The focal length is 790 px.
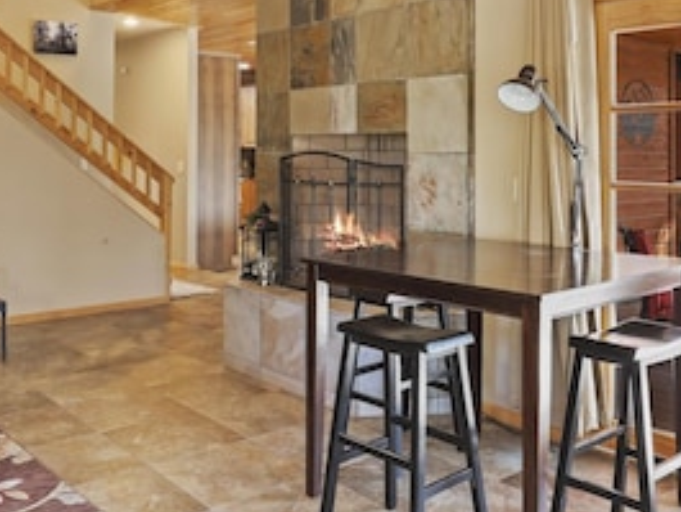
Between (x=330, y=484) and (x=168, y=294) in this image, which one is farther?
(x=168, y=294)

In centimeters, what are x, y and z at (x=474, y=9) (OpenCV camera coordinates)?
(70, -130, 405)

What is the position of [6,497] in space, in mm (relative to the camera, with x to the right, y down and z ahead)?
(-1327, 941, 3229)

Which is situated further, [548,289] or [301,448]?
[301,448]

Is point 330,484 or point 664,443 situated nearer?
point 330,484

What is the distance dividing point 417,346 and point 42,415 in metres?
2.43

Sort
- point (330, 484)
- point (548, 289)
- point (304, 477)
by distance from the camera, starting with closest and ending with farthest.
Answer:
point (548, 289) → point (330, 484) → point (304, 477)

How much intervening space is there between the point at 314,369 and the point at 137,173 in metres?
4.70

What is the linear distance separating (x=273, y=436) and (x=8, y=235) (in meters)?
3.57

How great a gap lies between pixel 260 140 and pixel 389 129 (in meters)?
1.28

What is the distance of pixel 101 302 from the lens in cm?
694

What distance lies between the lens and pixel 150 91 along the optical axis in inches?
376

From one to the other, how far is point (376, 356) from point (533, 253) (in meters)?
1.25

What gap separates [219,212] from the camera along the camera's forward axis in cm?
944

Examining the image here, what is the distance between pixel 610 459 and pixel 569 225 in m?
1.05

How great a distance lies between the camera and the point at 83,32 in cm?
810

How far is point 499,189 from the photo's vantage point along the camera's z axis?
13.3 feet

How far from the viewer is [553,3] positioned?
11.6 ft

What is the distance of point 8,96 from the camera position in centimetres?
642

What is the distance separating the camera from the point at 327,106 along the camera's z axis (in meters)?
4.92

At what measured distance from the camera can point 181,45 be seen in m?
8.94

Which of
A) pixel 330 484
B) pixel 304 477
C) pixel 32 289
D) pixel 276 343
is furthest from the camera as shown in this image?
pixel 32 289

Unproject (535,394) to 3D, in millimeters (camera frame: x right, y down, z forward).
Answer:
(576, 400, 2437)
